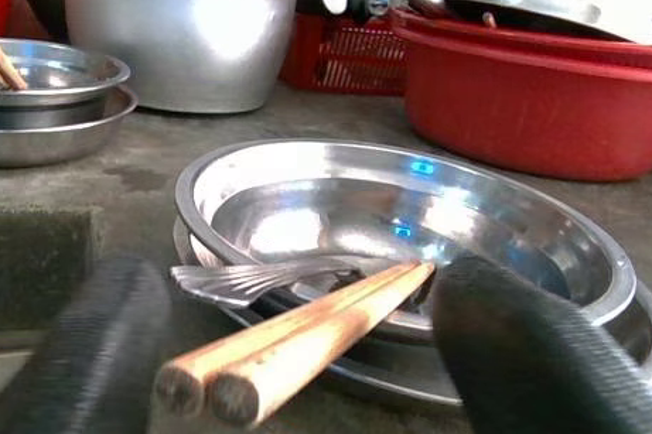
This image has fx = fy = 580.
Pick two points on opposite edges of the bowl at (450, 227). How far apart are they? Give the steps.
Actual size ≈ 15.6 cm
Opposite edges: (178, 183), (627, 257)
Size in pixels = √((627 − 178)² + (257 − 183)²) = 455 px
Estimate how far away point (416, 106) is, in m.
0.493
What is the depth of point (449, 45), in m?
0.425
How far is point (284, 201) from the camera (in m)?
0.260
